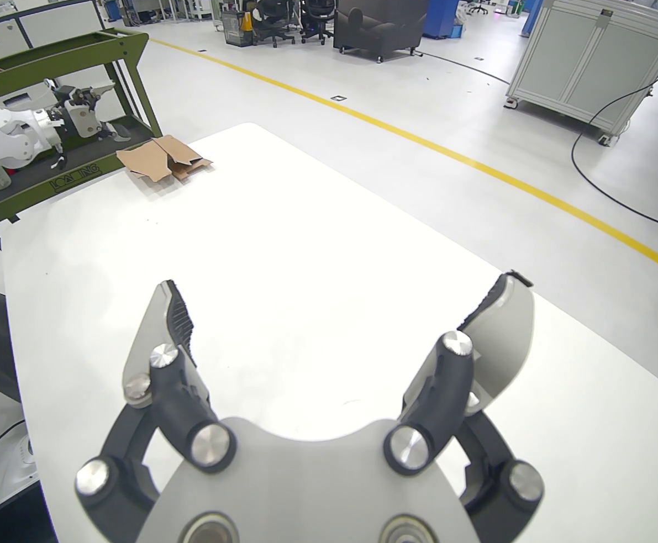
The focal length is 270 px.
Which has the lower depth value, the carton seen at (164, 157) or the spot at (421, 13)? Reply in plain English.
Checking the carton seen at (164, 157) against the spot at (421, 13), the one with less depth is the carton seen at (164, 157).
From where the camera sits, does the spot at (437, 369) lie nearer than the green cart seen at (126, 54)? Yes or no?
Yes.
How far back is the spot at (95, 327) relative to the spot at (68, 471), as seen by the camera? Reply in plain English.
Along the optical axis, the spot at (95, 327) is offset behind the spot at (68, 471) by 0.094 metres.
